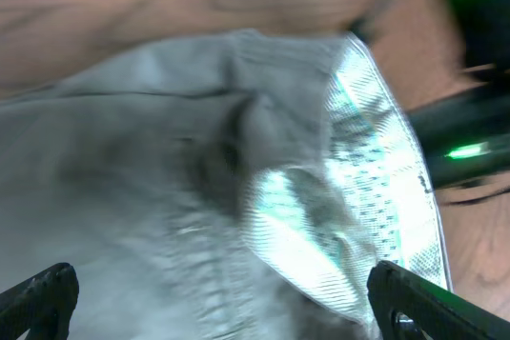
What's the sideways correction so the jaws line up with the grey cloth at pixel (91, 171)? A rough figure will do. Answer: Left: 10 centimeters
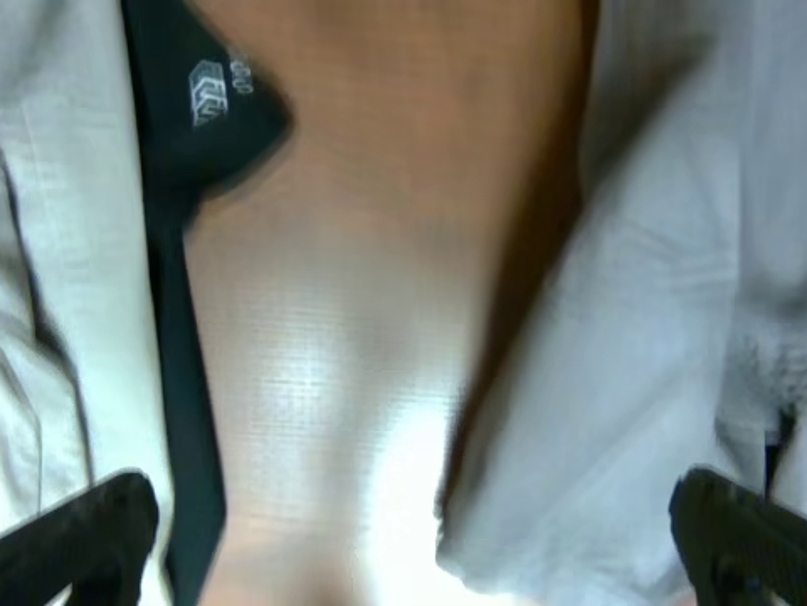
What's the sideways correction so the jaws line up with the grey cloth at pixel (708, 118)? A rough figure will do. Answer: Right: 13 centimeters
